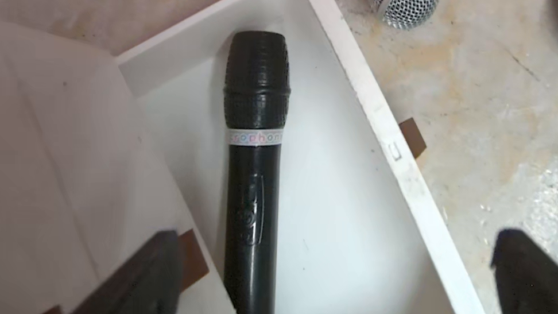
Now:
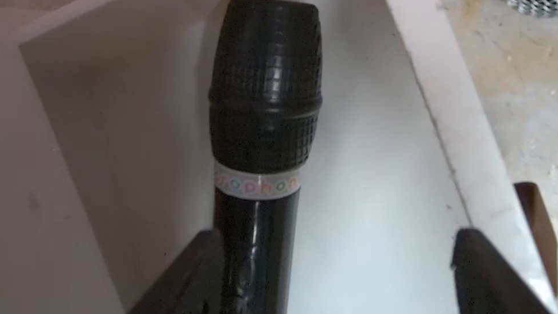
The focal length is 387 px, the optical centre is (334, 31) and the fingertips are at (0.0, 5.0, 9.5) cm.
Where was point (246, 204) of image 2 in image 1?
[249, 150]
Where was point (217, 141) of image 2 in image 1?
[230, 116]
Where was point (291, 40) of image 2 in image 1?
[271, 51]
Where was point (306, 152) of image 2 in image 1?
[283, 119]
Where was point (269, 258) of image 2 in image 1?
[265, 185]
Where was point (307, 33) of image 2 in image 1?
[279, 48]
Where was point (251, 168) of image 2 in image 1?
[253, 126]
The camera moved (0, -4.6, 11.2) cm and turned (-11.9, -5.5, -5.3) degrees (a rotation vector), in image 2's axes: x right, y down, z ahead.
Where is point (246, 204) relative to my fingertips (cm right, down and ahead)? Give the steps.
Same point in image 1: (249, 150)
Lens distortion: small
Without the rotation = (249, 150) rotated by (11.9, 5.5, 5.3) degrees = (283, 59)
Parallax in y = 59 − 204 = -145 px
Pixels from centre = 59 − 31 = 28 px
Depth = (focal length × move down − pixels from centre × move ahead) ÷ parallax = (387 × (-4.6) − 28 × 11.2) ÷ (-145) = (-1780.2 − 313.6) ÷ (-145) = -2093.8 ÷ (-145) = 14.4 cm
Right of the camera ≈ -3.3 cm
Down from the camera ≈ 6.0 cm
Offset = (right, down, depth) − fingertips = (-3.3, 6.0, 14.4) − (0.0, 5.0, 9.5) = (-3.3, 1.0, 4.9) cm
Between the fingers? no
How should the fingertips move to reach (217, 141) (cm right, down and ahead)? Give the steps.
Same point in image 1: (230, 116)
Lens distortion: small
Without the rotation = (230, 116) rotated by (11.9, 5.5, 5.3) degrees = (267, 26)
Parallax in y = 26 − 141 = -115 px
Pixels from centre = 26 − 31 = -5 px
Depth = (focal length × move down − pixels from centre × move ahead) ÷ parallax = (387 × (-4.6) − (-5) × 11.2) ÷ (-115) = (-1780.2 − (-56)) ÷ (-115) = -1724.2 ÷ (-115) = 15.0 cm
Right of the camera ≈ -4.6 cm
Down from the camera ≈ 4.0 cm
Offset = (right, down, depth) − fingertips = (-4.6, 4.0, 15.0) − (0.0, 5.0, 9.5) = (-4.6, -1.0, 5.5) cm
Between the fingers? no
